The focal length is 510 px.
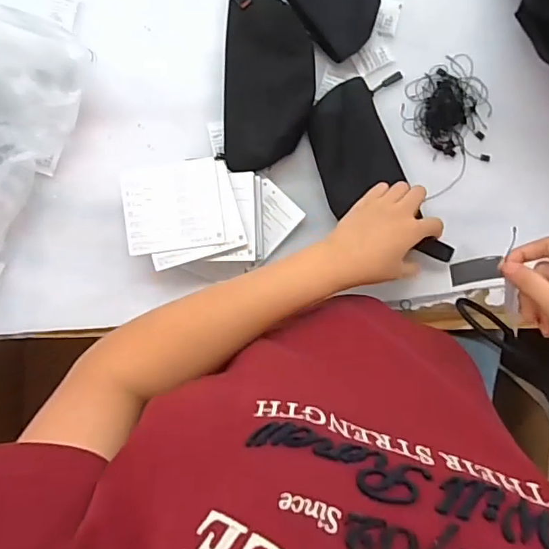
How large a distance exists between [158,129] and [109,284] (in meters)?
0.185

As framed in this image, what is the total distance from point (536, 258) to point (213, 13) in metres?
0.414

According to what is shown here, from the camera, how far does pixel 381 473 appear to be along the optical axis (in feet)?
0.827

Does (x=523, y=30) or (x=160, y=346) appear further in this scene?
(x=523, y=30)

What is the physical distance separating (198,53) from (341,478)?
463 mm

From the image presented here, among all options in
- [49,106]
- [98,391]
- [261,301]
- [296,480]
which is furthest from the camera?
[49,106]

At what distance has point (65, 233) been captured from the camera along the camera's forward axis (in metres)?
0.583

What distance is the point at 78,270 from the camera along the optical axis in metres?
0.589

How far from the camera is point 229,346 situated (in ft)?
1.324

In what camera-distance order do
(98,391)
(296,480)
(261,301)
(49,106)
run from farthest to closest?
1. (49,106)
2. (261,301)
3. (98,391)
4. (296,480)

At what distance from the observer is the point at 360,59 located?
21.36 inches

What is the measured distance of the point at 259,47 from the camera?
527mm

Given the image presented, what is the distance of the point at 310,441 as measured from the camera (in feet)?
0.854

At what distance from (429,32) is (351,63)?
9.4 centimetres

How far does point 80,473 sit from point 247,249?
293mm

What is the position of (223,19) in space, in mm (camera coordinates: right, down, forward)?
(-56, -286, 532)

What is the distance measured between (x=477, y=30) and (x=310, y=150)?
0.230m

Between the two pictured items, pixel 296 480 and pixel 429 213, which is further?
pixel 429 213

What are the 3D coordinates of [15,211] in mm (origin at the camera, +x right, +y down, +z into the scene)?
(-288, -75, 565)

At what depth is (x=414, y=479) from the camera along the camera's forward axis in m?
0.260

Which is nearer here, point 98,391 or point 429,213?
point 98,391

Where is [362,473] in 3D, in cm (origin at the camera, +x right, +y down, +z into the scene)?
(4.0, 8.8, 24.9)

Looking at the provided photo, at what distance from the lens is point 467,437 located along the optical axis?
12.46 inches
